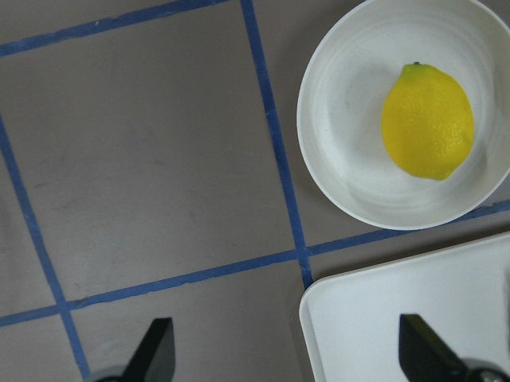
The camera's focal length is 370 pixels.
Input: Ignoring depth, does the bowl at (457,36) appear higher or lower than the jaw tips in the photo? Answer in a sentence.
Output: The bowl at (457,36) is higher in the photo.
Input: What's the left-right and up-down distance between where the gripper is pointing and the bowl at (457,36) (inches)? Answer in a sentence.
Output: 6.2 inches right and 6.9 inches up should do it.
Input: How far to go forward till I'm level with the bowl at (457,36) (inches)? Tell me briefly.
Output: 6.6 inches from the fingertips.
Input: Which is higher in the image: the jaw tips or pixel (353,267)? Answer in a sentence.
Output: In the image, pixel (353,267) appears higher than the jaw tips.
